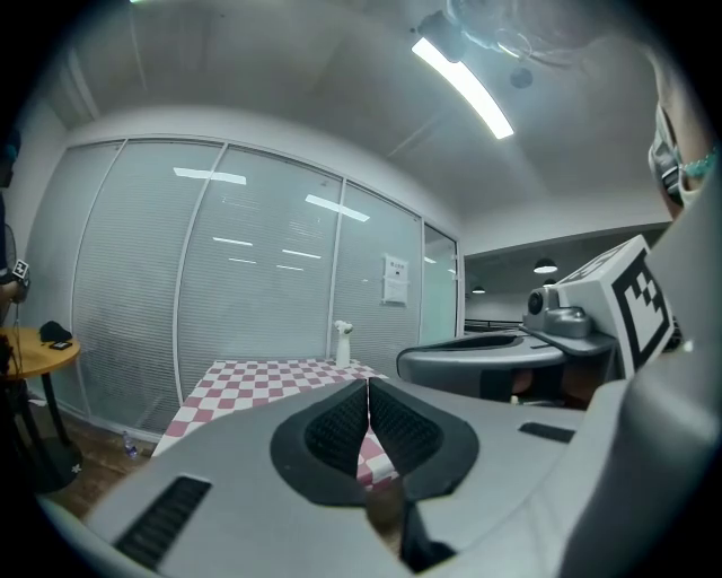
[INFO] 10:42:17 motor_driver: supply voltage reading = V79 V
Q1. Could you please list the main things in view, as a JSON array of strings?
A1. ["gripper", "checked tablecloth", "white bottle", "glass partition", "ceiling light", "round table", "dark cap", "paper notices", "black-and-white marker"]

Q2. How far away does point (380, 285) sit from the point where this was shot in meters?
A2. 1.59 meters.

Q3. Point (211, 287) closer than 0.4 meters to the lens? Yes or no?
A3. No.

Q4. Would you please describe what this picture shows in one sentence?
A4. A fisheye view from a gripper shows a room with a pink and white checked table, a glass partition, a second gripper-like device on the right and part of a person on the left.

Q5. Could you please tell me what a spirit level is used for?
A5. A spirit level is used to check whether a surface is perfectly horizontal or vertical.

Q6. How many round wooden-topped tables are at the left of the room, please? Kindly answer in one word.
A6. One

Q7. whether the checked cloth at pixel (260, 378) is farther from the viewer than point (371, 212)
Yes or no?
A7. No.

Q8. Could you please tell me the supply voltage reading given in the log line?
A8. V79 V

